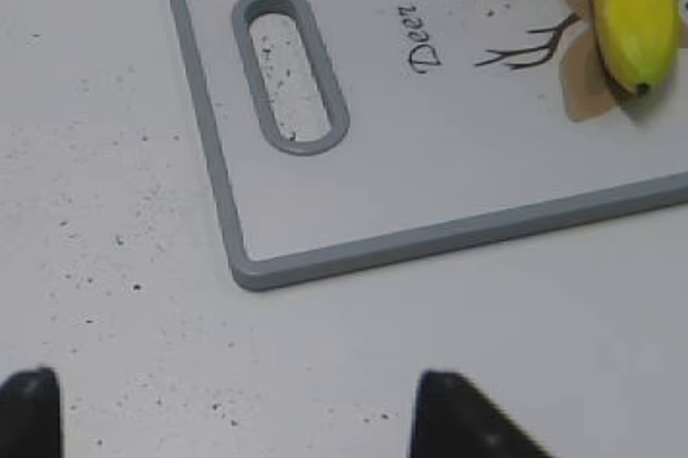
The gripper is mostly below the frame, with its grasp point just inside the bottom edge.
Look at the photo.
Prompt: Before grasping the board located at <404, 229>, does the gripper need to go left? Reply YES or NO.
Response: NO.

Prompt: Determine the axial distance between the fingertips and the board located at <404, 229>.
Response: 255 mm.

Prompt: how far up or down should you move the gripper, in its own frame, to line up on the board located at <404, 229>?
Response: Down by 77 mm.

